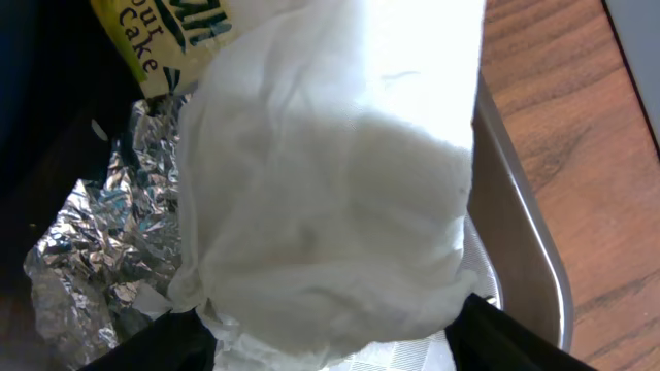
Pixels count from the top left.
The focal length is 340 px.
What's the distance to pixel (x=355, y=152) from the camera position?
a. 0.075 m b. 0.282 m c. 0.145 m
a
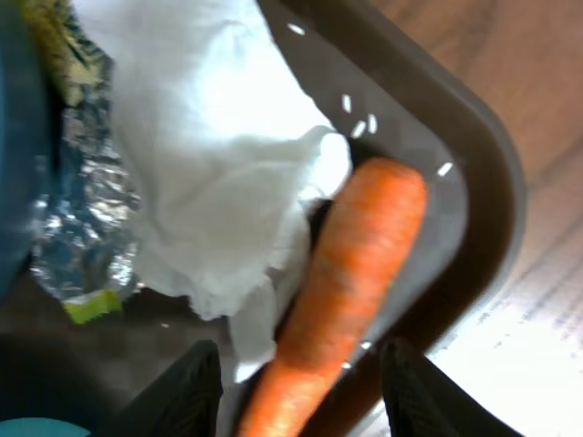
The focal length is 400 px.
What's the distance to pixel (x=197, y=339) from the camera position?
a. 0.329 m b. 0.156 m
b
